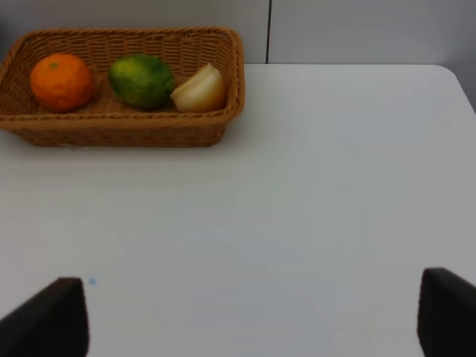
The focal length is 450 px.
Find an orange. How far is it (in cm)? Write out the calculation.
Position in the image: (62, 83)
Edge pixels: (34, 94), (89, 70)
Size in pixels = √((89 - 34)² + (94 - 70)²) = 60 px
Real size ≈ 7.1 cm
Distance = focal length · real size / size in pixels = 450 · 7.1 / 60 = 53.2 cm
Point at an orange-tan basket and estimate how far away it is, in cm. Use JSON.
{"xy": [106, 123], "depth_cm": 48.2}
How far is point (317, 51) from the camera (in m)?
0.669
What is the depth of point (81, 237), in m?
0.455
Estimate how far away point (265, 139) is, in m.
0.563
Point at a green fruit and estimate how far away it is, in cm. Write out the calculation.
Position in the image: (141, 79)
Edge pixels: (112, 66), (169, 94)
Size in pixels = √((169 - 112)² + (94 - 66)²) = 64 px
Real size ≈ 7.5 cm
Distance = focal length · real size / size in pixels = 450 · 7.5 / 64 = 52.7 cm
